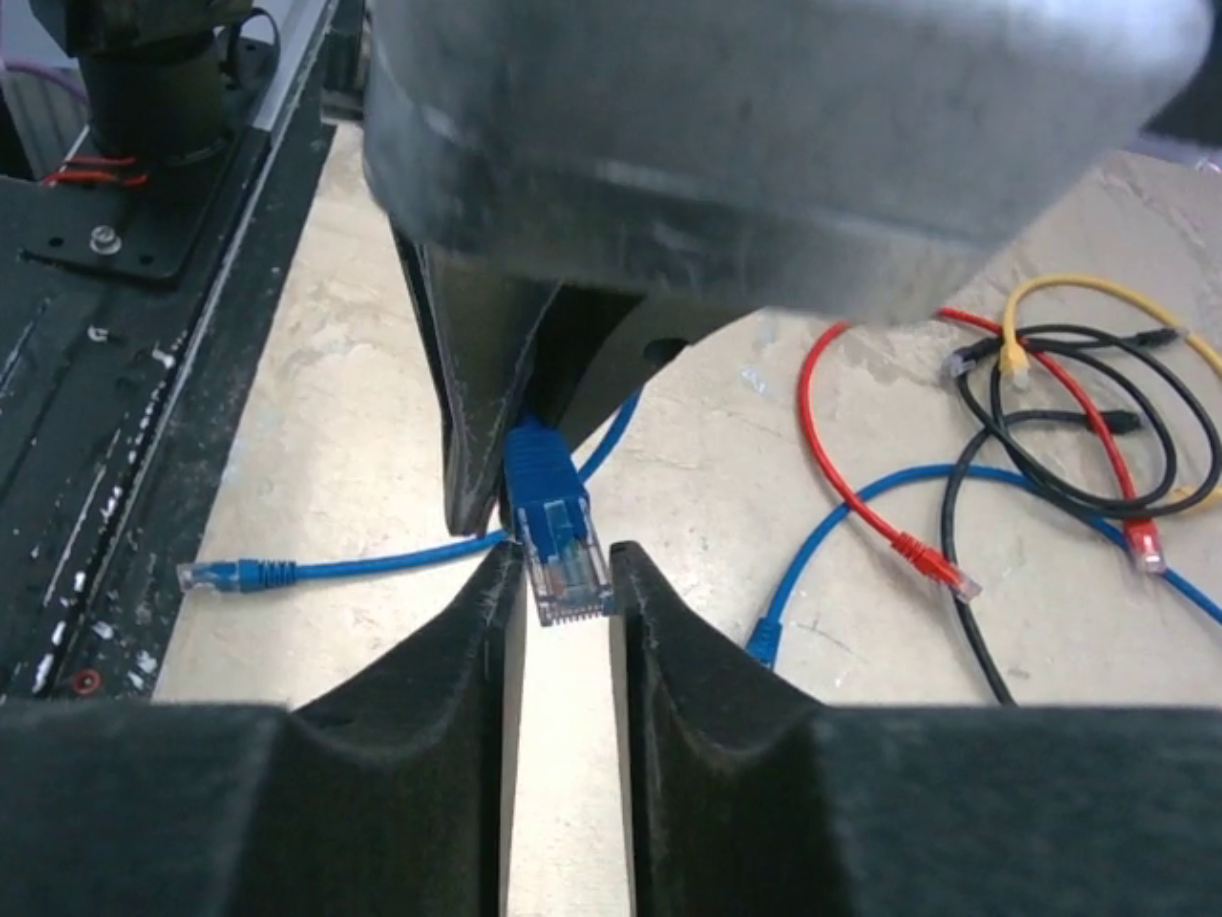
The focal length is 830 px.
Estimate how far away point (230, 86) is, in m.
0.470
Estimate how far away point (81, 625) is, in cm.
30.8
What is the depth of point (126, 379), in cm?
36.3
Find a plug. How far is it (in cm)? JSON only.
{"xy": [547, 497], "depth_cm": 13.9}
